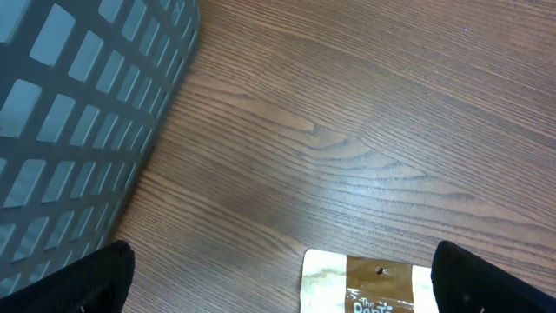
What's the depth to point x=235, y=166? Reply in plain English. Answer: The camera sees point x=235, y=166 at a depth of 307 millimetres.
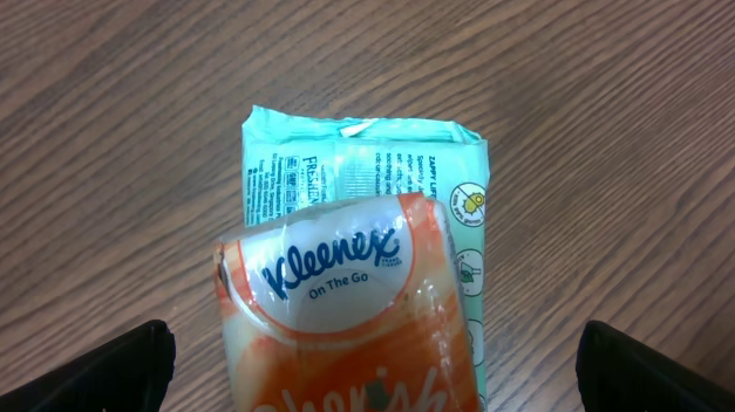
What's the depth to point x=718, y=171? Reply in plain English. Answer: The camera sees point x=718, y=171 at a depth of 232 millimetres.
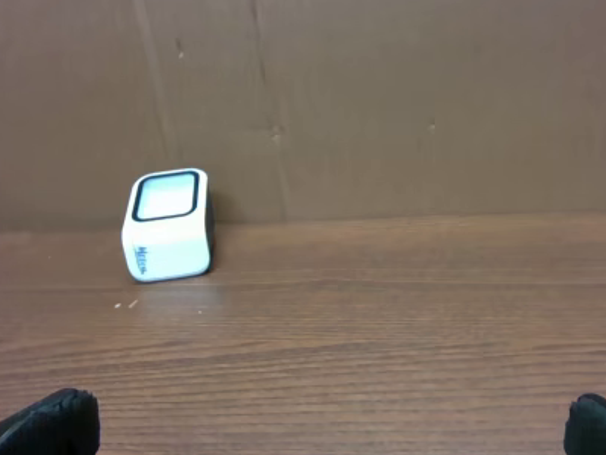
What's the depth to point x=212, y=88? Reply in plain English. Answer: The camera sees point x=212, y=88 at a depth of 610 millimetres.
